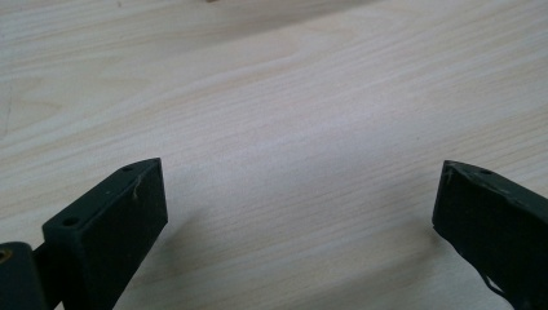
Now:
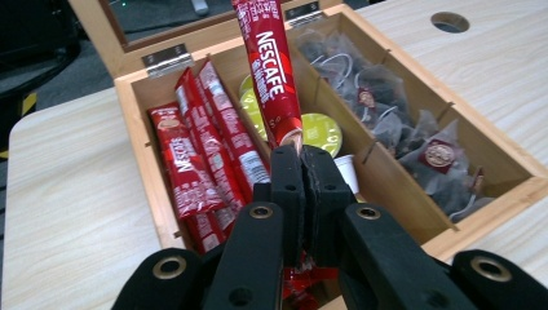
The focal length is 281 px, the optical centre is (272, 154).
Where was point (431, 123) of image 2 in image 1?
out of view
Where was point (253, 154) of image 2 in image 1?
out of view
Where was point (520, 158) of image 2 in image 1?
out of view
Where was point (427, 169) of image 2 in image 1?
out of view
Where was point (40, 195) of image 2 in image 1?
out of view
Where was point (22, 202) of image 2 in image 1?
out of view
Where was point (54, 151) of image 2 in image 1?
out of view
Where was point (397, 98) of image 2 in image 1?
out of view
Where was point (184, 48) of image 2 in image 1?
out of view
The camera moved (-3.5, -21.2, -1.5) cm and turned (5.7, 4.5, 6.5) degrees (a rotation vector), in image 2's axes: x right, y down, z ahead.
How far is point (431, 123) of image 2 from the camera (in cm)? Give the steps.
Match in image 1: out of view, so can't triangulate
Depth ≈ 20.8 cm
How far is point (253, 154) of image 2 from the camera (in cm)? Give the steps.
Match in image 1: out of view, so can't triangulate
Depth ≈ 18.3 cm
